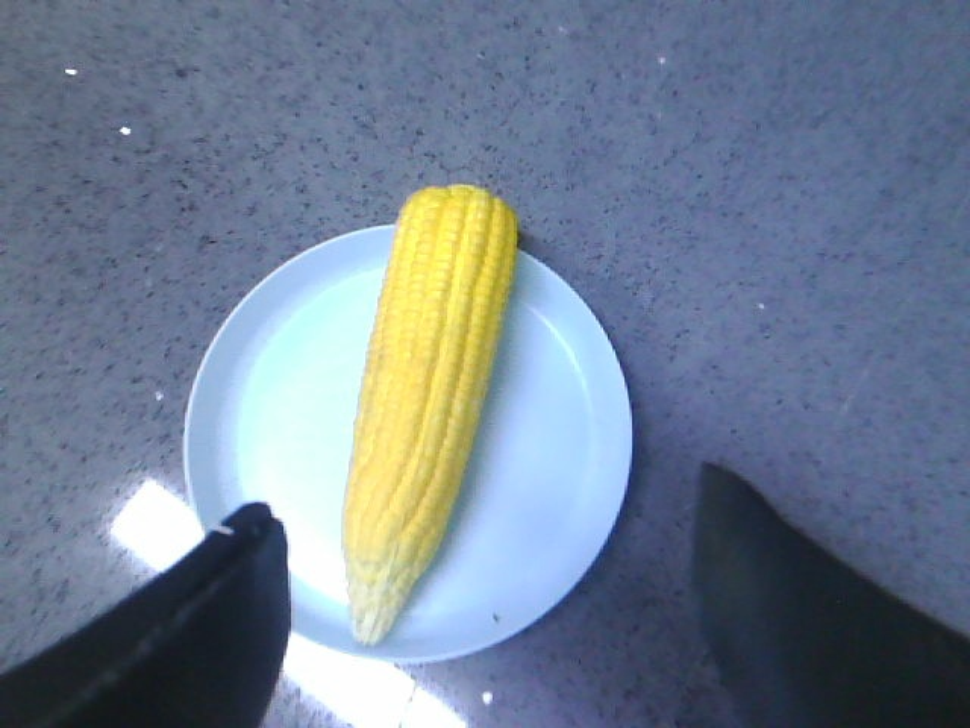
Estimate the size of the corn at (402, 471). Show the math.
Actual size ≈ 17.7 cm
Edge pixels: (363, 641), (470, 187)
Size in the image = sqrt((470 - 363)^2 + (641 - 187)^2) = 466 px
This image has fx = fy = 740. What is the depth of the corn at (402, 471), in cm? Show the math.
Distance from the camera = focal length * actual size / size in the image = 740 * 17.7 / 466 = 28.1 cm
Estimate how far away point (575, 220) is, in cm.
34.8
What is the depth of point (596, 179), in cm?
35.4
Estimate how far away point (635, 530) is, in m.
0.310
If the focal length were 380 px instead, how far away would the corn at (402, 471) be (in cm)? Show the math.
Distance from the camera = focal length * actual size / size in the image = 380 * 17.7 / 466 = 14.4 cm
